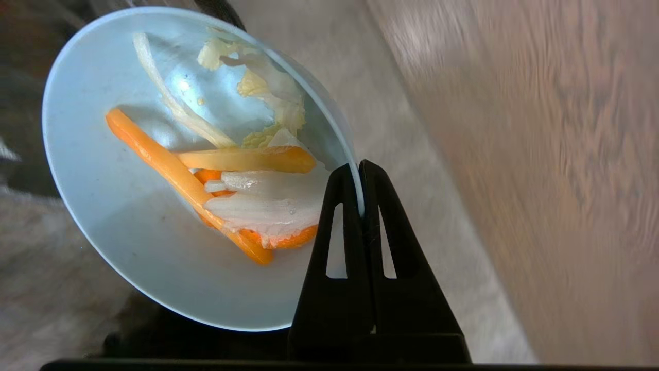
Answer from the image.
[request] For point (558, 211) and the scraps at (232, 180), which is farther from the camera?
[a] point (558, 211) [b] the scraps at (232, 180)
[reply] a
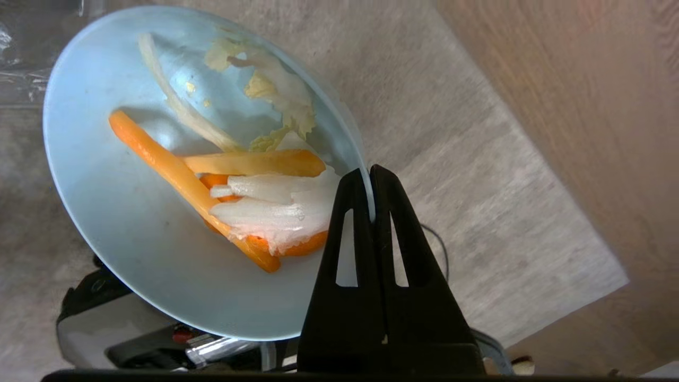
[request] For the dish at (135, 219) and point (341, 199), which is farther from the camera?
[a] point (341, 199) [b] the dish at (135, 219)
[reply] b
